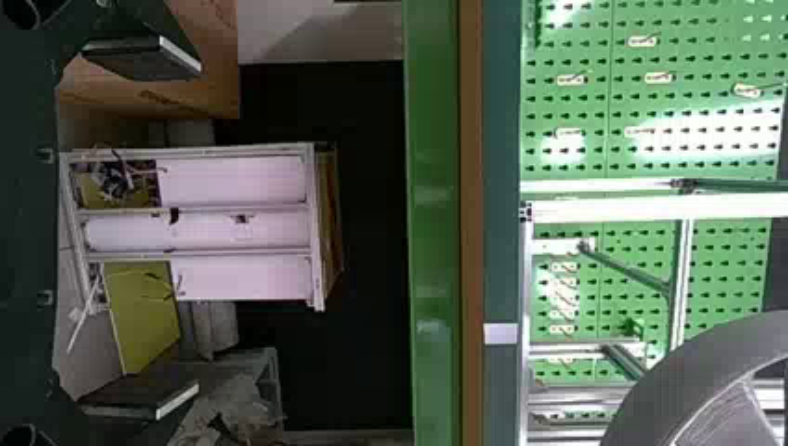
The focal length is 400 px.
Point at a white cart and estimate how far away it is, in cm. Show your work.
Location: (231, 231)
Edges: (201, 149), (201, 300)
Span in the image = 300 - 149 = 151 px
Actual span ≈ 33.1 cm
Depth = focal length · actual span / span in the image = 400 · 33.1 / 151 = 87.7 cm
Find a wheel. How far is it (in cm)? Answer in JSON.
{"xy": [686, 391], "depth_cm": 25.3}
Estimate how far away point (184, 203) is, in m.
0.846
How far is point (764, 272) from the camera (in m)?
1.203
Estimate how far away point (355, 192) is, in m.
1.237
